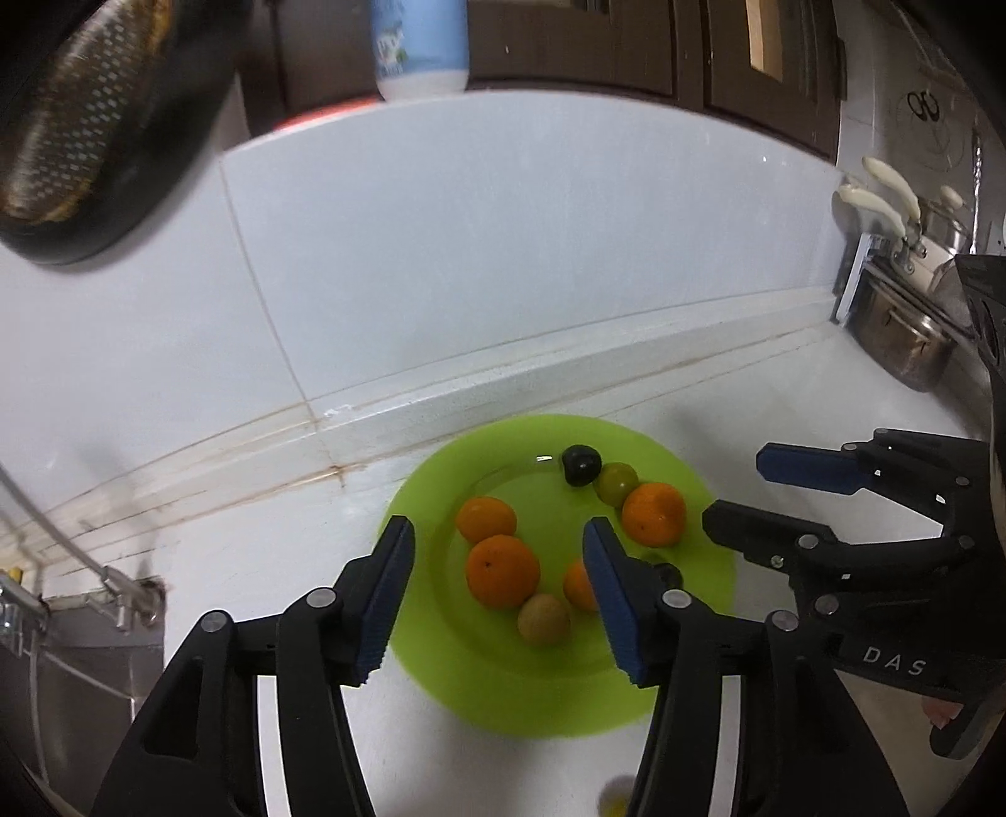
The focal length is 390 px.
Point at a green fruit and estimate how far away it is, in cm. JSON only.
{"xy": [617, 481], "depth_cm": 23.8}
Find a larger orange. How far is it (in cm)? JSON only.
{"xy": [654, 513], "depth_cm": 20.7}
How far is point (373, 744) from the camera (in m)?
0.151
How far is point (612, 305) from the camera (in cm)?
30.3
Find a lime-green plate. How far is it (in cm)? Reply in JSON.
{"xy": [547, 698], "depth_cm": 16.0}
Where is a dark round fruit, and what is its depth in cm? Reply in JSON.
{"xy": [580, 464], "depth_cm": 25.1}
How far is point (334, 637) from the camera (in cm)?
7.0
